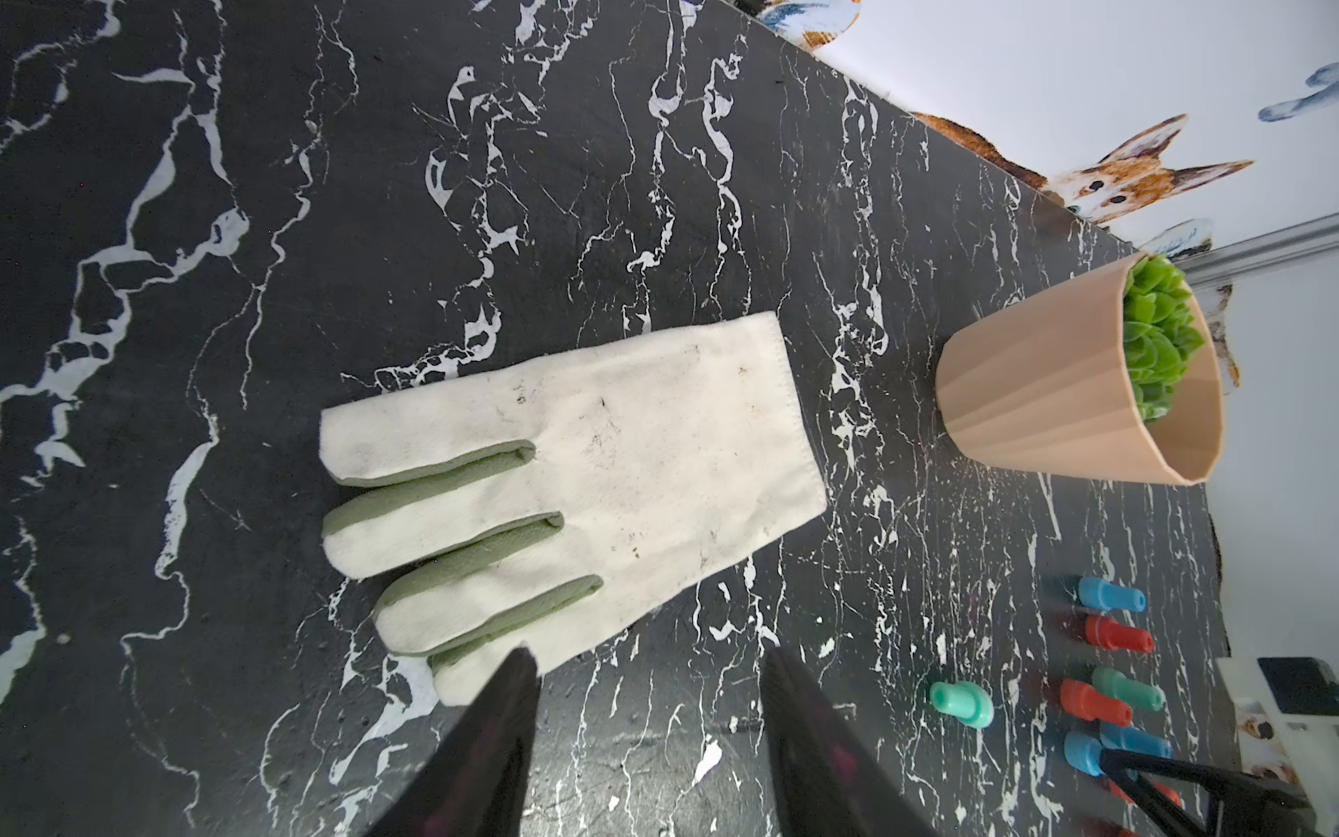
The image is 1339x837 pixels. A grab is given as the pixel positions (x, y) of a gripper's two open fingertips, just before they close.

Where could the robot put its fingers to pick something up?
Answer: [[946, 663], [950, 737]]

